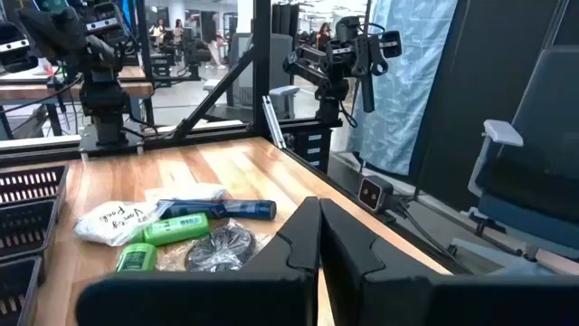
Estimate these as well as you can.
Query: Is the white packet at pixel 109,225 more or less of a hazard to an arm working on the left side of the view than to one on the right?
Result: More.
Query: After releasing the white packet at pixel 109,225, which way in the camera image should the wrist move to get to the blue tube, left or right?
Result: Right.
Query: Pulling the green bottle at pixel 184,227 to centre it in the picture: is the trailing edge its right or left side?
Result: Left.
